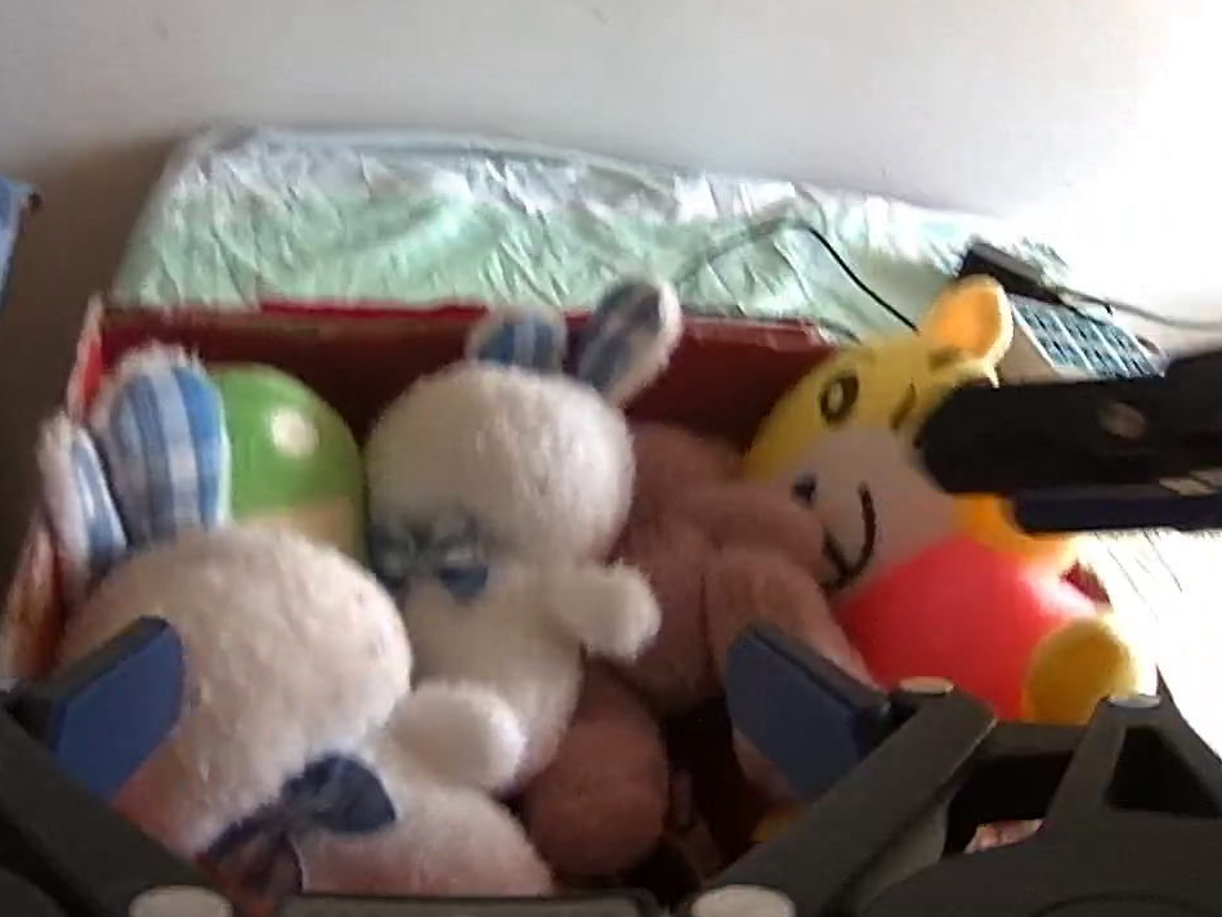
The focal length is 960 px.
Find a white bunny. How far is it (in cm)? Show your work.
Location: (498, 469)
Endpoints: (370, 519), (615, 537)
Size in pixels = sqrt((615 - 370)^2 + (537 - 519)^2) = 246 px
Actual size ≈ 6.6 cm
Distance from the camera = focal length * actual size / size in pixels = 960 * 6.6 / 246 = 25.8 cm
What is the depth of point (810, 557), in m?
0.258
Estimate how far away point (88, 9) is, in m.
0.591
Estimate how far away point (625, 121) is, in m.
0.695
